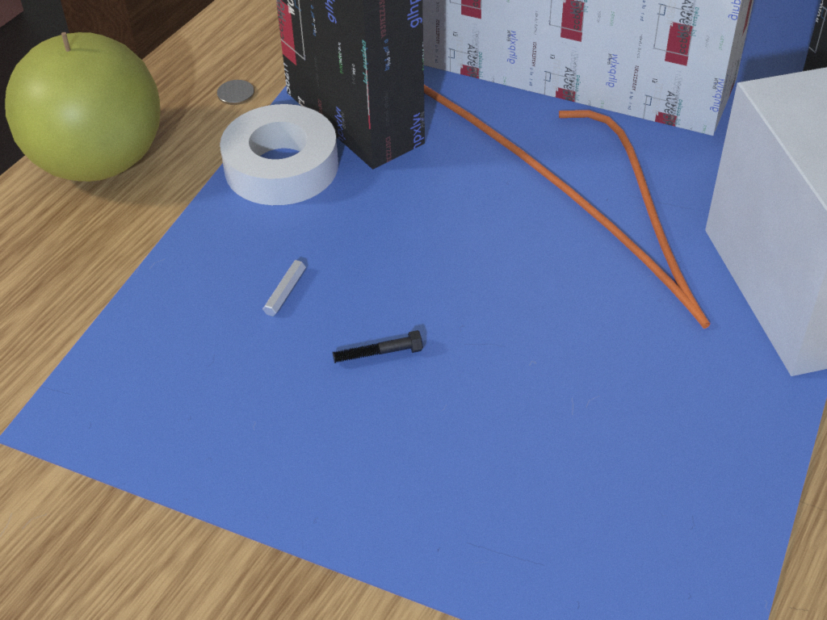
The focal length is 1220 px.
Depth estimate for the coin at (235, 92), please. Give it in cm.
72.3
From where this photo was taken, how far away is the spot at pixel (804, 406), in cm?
55.7
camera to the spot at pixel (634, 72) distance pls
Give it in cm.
67.9
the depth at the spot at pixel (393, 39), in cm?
62.2
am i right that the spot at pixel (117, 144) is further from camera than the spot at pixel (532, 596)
yes
